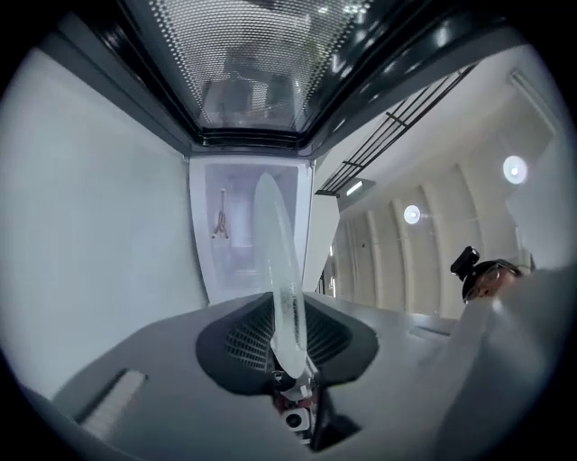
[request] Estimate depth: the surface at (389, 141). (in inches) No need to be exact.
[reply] Approximately 91 in.
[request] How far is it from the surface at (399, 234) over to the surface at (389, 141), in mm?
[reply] Just about 3188 mm.
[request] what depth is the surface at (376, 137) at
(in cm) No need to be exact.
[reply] Estimated at 228 cm.
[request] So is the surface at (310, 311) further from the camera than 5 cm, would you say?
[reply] yes
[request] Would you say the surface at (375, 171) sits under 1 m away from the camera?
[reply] no
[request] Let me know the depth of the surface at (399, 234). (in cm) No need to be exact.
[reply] The surface at (399, 234) sits about 395 cm away.
